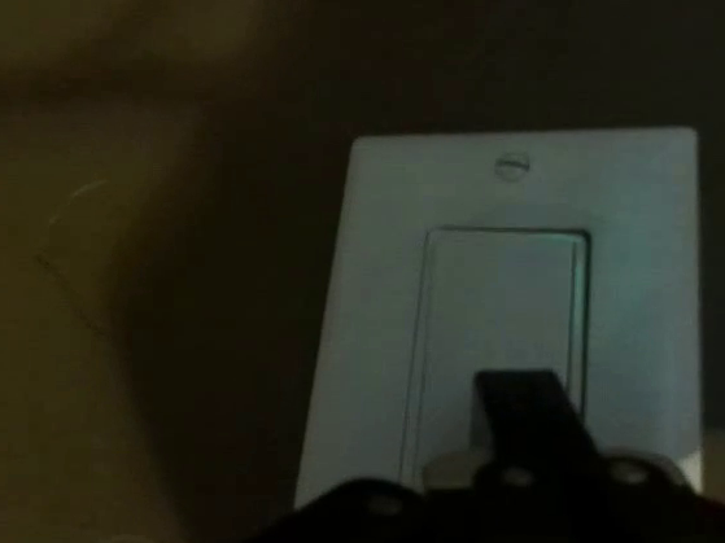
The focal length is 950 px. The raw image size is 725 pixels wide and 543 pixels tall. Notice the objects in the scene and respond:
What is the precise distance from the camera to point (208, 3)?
232 mm

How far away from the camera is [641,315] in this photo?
0.17 meters

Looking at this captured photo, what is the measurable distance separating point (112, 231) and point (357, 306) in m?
0.07

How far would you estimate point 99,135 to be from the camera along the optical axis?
229 millimetres

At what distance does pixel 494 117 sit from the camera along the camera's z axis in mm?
206

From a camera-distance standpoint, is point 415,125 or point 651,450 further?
point 415,125

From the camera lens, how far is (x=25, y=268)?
0.22 metres

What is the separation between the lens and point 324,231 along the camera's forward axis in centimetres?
20.8

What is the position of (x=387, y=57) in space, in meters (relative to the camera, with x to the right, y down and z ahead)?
(0.005, -0.048, 0.217)

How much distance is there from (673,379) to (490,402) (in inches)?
1.34

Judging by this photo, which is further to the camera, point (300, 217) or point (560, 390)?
point (300, 217)

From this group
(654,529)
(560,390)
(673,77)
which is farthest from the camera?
(673,77)

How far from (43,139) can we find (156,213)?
0.124ft

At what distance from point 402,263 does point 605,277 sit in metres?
0.04

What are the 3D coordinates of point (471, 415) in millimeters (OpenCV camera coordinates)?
(19, 25, 163)

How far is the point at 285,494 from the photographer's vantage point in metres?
0.19

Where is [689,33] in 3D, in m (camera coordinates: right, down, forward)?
(0.067, -0.049, 0.201)

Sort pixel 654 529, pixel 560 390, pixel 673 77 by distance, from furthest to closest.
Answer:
pixel 673 77 > pixel 560 390 > pixel 654 529

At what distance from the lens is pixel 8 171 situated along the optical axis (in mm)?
233

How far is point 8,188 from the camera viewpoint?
231 mm

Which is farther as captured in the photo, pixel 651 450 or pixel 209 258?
pixel 209 258

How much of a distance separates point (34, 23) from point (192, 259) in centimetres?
8.0
